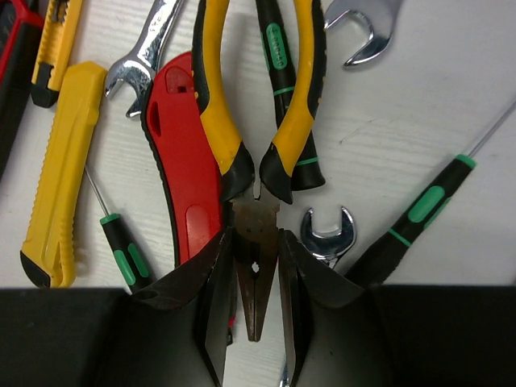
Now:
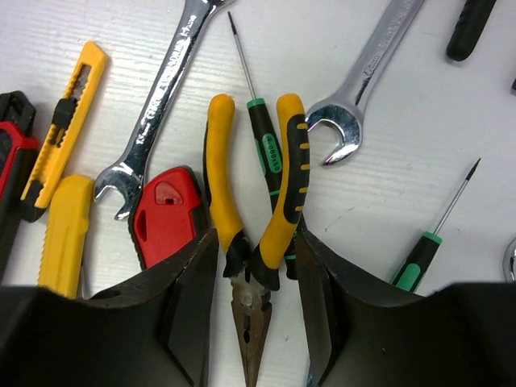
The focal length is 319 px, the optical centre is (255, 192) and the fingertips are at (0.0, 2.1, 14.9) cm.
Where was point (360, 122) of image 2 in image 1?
[393, 18]
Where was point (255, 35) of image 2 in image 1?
out of view
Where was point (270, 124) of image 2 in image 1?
[277, 10]
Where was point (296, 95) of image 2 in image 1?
out of view
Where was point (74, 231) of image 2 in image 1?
[83, 120]
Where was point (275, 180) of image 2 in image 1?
[280, 77]
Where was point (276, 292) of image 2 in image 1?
[289, 206]
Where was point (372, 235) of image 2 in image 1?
[393, 152]
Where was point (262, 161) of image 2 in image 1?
[266, 56]
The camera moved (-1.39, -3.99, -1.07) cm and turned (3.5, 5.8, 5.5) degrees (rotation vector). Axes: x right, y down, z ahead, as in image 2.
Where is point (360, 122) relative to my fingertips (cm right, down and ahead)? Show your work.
Match in image 1: (393, 18)
Lens distortion: small
Corrected for the turn = (393, 18) rotated by (-3.5, -5.8, -5.5) degrees = (338, 38)
Shift in y = 38 - 122 = -84 px
Pixels from centre = 38 - 192 = -154 px
Depth = (focal length * move down - pixels from centre * move ahead) / shift = (319 * (-3.99) - (-154) * (-1.07)) / (-84) = (-1272.81 - 164.78) / (-84) = -1437.59 / (-84) = 17.1 cm
Right of the camera = (x - centre x) * depth / focal length = (360 - 255) * 17.1 / 319 = 5.6 cm
Down from the camera = (y - centre y) * depth / focal length = (122 - 192) * 17.1 / 319 = -3.8 cm
Offset = (right, down, depth) - fingertips = (5.6, -3.8, 17.1) - (0.0, 2.1, 14.9) = (5.6, -5.9, 2.2) cm
Between the fingers? no
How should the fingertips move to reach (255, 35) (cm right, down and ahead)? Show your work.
Match in image 1: out of view, so can't triangulate
Depth by eye ~ 16.9 cm
Right of the camera = (x - centre x) * depth / focal length = (255 - 255) * 16.9 / 319 = 0.0 cm
Down from the camera = (y - centre y) * depth / focal length = (35 - 192) * 16.9 / 319 = -8.3 cm
Offset = (right, down, depth) - fingertips = (0.0, -8.3, 16.9) - (0.0, 2.1, 14.9) = (0.0, -10.4, 2.0) cm
Between the fingers? no
